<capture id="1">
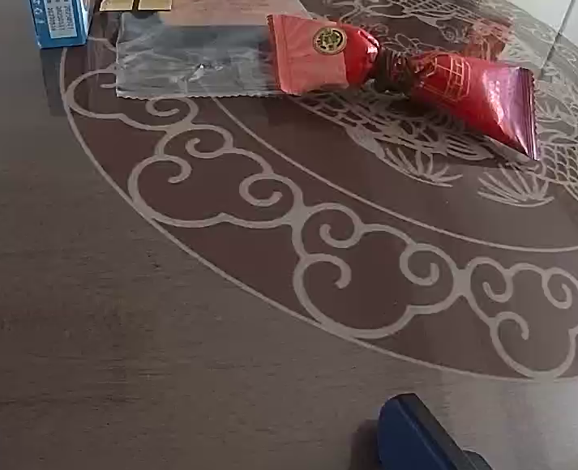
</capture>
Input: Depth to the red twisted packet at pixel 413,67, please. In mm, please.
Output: 194
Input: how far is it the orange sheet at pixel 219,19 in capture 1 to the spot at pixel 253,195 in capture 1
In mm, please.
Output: 100
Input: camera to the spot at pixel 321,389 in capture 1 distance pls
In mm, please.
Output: 124
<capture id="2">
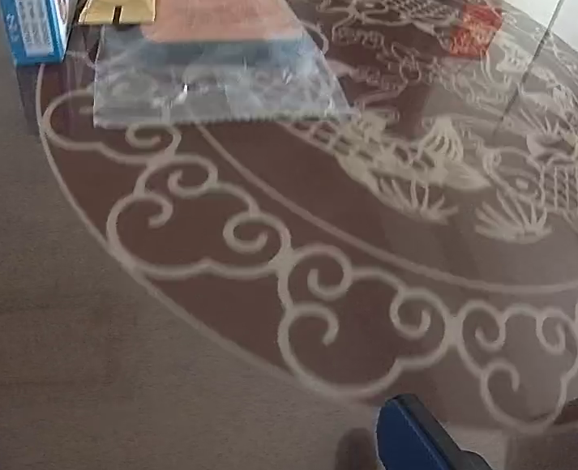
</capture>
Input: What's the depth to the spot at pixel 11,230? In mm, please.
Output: 137
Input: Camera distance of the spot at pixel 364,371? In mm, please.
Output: 135
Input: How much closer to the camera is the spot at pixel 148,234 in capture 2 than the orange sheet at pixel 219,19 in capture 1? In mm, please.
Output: 64
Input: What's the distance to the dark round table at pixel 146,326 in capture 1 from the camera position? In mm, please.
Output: 125
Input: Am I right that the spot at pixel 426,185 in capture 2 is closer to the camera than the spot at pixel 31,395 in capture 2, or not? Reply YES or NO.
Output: NO
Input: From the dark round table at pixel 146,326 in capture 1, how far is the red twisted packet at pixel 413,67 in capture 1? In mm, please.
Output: 146
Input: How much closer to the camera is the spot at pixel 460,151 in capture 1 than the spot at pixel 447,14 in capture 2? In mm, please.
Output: 91
